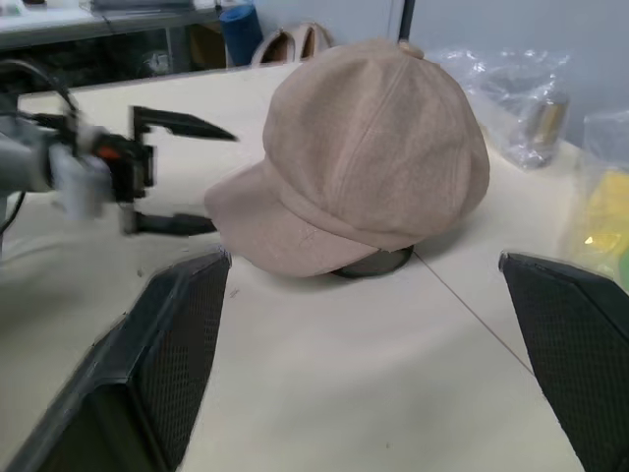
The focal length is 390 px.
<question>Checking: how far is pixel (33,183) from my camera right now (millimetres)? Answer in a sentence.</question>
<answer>Pixel (33,183) is at a depth of 281 mm.</answer>
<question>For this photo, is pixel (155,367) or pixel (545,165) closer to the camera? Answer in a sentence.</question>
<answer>The nearer to the camera, of pixel (155,367) and pixel (545,165), is pixel (155,367).</answer>
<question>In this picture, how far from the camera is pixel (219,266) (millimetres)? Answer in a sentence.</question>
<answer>The depth of pixel (219,266) is 91 mm.</answer>
